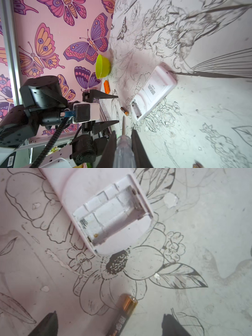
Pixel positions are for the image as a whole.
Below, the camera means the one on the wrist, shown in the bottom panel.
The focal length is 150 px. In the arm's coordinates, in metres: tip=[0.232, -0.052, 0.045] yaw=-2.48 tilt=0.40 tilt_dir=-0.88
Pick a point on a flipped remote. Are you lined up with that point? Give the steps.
Flipped remote: at (88, 173)
Spot straight below the gripper: (107, 294)
Error right in the image ≈ -0.014 m
Error up in the image ≈ 0.092 m
Image right, in the arm's axes = (cos(yaw), sin(yaw)) = (cos(-2.48), sin(-2.48)) = (-0.789, -0.614)
Image up, in the arm's axes = (-sin(yaw), cos(yaw)) = (0.614, -0.789)
Move = error right · image right + error up · image up = -0.014 · (-0.789, -0.614) + 0.092 · (0.614, -0.789) = (0.068, -0.064) m
Goal = tip + move = (0.232, -0.052) + (0.068, -0.064) = (0.300, -0.116) m
Distance to move = √(0.068² + (-0.064)²) = 0.093 m
Lined up (within 0.02 m)? 0.093 ≥ 0.02, so no
